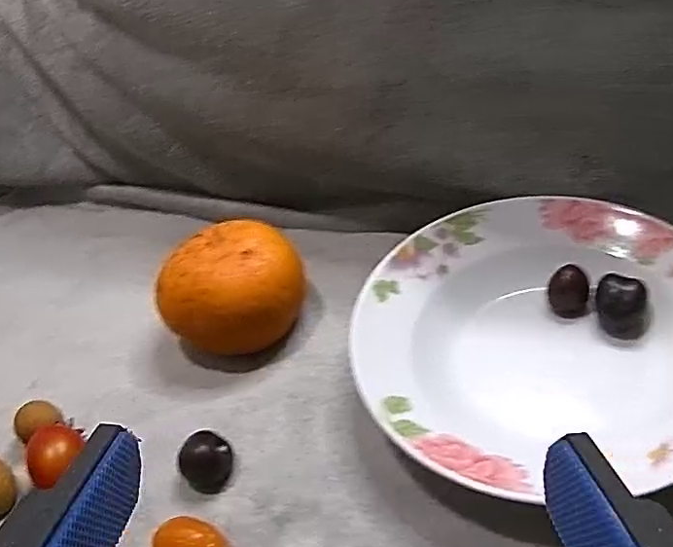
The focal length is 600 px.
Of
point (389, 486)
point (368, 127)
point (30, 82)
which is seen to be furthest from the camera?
point (30, 82)

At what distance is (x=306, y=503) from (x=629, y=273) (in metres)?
0.189

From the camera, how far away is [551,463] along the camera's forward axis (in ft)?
0.361

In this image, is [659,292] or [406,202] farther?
[406,202]

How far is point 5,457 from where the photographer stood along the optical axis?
0.264m

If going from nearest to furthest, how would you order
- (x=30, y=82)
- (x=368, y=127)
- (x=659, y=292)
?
(x=659, y=292) < (x=368, y=127) < (x=30, y=82)

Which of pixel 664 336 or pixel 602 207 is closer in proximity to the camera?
pixel 664 336

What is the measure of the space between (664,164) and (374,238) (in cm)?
17.3

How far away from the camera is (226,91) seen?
332 mm

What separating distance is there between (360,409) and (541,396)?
0.080 meters

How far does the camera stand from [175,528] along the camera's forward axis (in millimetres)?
205

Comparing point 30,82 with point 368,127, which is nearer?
point 368,127

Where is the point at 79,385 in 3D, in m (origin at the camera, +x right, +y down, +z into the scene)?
(-0.139, 0.060, 0.298)

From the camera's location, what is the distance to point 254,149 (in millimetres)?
358

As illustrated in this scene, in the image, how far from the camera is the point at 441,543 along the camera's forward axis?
203 millimetres

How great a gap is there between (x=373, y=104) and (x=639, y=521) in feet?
0.843

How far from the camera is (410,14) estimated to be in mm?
264

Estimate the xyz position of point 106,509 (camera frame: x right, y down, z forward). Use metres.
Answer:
(-0.040, 0.041, 0.094)

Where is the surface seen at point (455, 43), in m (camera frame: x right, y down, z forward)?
(0.057, -0.109, 0.267)

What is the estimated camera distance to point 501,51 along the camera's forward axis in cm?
26.3

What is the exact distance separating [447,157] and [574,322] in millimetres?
108

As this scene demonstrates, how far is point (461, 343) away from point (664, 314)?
0.100 meters

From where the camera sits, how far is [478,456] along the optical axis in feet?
0.675
